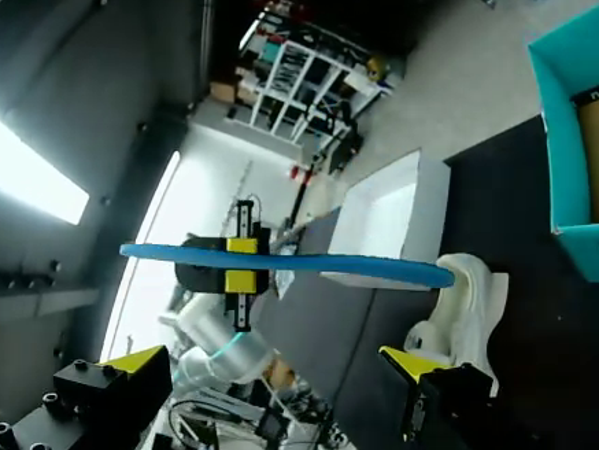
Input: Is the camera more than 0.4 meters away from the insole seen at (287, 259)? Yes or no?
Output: no
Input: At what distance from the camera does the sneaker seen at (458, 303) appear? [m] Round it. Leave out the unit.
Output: 0.4
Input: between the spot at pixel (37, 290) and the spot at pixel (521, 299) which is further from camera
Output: spot at pixel (37, 290)
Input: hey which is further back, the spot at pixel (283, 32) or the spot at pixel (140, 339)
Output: spot at pixel (140, 339)
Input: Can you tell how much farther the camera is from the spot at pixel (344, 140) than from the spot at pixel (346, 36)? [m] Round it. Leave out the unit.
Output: 1.0
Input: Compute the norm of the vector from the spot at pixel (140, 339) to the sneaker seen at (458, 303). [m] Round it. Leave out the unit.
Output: 5.2
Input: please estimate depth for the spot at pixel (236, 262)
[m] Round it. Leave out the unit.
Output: 0.2
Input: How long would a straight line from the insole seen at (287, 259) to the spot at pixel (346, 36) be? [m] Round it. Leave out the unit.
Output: 3.6
